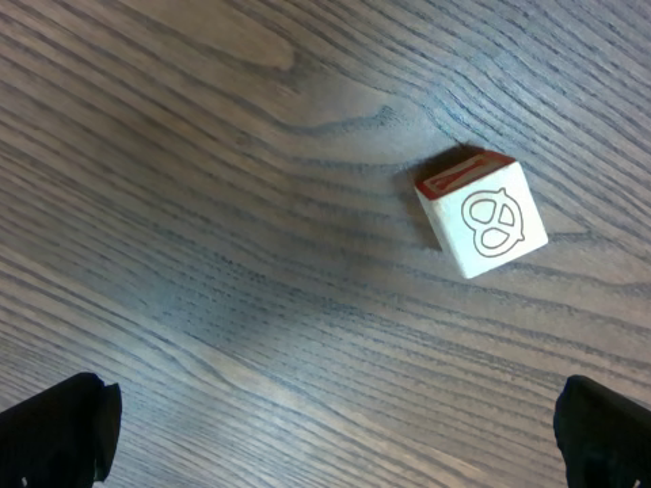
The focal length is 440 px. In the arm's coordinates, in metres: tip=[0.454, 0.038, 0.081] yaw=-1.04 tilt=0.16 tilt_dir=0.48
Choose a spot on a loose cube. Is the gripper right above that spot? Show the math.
Loose cube: at (482, 214)
Where the gripper would land: (318, 266)
Gap right in the picture ≈ 0.052 m
Gap up in the picture ≈ 0.029 m
Picture right, in the arm's axes = (cos(yaw), sin(yaw)) = (cos(-1.04), sin(-1.04)) = (0.506, -0.862)
Picture up, in the arm's axes = (-sin(yaw), cos(yaw)) = (0.862, 0.506)
Move = gap right × picture right + gap up × picture up = 0.052 × (0.506, -0.862) + 0.029 × (0.862, 0.506) = (0.051, -0.030) m
Target = tip + move = (0.454, 0.038) + (0.051, -0.030) = (0.505, 0.008) m
Distance to move = √(0.051² + (-0.030)²) = 0.059 m
Lined up (within 0.02 m)? 0.059 ≥ 0.02, so no
